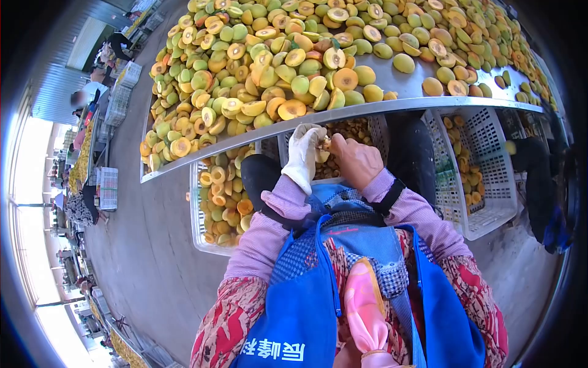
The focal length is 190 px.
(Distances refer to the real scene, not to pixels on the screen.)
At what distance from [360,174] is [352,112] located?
161mm

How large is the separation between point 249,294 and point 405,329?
0.19 meters

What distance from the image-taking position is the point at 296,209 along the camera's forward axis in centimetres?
32.4

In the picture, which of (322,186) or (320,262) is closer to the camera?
(320,262)

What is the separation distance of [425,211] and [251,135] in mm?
419

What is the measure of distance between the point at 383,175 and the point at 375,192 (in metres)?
0.03

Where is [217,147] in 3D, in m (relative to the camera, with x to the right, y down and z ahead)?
(-0.207, -0.120, 0.485)

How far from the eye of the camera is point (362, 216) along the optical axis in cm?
35.6

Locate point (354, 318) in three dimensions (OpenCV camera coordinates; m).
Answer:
(0.053, 0.109, 0.128)

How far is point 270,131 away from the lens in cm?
43.9

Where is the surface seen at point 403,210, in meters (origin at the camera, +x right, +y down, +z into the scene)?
(0.184, 0.033, 0.271)

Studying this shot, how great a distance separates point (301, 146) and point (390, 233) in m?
0.20

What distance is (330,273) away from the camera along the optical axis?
175 millimetres

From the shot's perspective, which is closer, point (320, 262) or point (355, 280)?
point (355, 280)

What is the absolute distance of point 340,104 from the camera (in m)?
0.39

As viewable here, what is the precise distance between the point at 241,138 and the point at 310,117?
0.602ft

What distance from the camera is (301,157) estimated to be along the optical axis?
1.033 feet

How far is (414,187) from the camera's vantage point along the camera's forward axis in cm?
35.3

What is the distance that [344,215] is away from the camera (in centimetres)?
37.6

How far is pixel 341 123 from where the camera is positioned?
81.2cm
